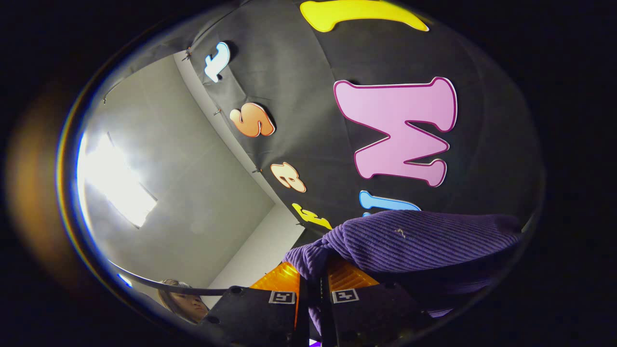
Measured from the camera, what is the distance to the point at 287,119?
0.500 m

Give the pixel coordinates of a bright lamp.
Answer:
(115,188)

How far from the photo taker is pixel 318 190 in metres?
0.747

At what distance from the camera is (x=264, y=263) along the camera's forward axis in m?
1.704

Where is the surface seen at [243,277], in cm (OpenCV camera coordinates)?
(-89.5, 155.6, 154.6)

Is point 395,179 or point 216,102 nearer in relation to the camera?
point 395,179

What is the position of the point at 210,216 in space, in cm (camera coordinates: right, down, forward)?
(-133.0, 59.2, 172.9)

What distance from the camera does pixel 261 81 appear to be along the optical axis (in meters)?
0.407

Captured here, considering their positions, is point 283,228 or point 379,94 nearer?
point 379,94

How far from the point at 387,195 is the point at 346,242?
18.54 inches

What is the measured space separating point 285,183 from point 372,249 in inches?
33.50

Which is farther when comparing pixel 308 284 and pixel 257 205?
pixel 257 205

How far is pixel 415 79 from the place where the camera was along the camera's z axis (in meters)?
0.182

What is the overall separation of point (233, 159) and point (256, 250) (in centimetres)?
153.8

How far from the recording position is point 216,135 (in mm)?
1813

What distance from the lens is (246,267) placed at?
1693 mm

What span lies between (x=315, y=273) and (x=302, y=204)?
933 mm

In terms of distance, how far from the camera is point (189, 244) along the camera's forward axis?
1.360 m
